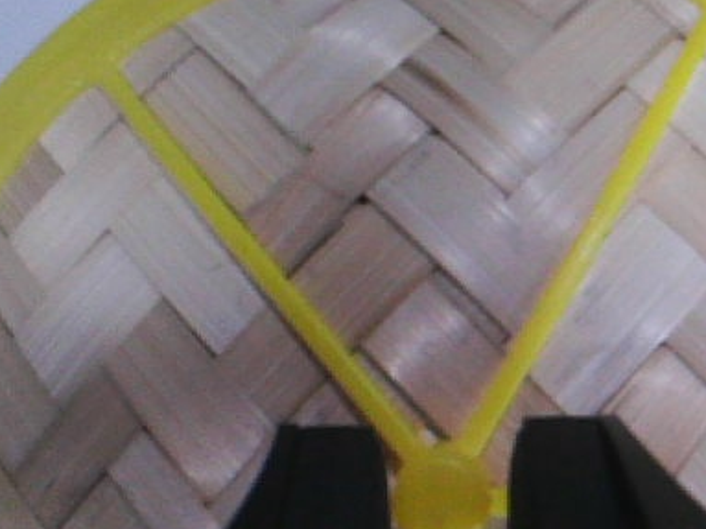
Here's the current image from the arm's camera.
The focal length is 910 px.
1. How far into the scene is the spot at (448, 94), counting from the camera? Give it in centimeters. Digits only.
14.9
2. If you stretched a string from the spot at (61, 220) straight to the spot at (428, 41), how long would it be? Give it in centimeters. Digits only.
6.8
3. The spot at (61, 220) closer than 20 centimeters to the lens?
Yep.
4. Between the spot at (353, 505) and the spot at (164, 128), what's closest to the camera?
spot at (353, 505)
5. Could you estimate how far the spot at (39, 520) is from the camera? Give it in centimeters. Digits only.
14.7
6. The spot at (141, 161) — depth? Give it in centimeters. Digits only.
15.5
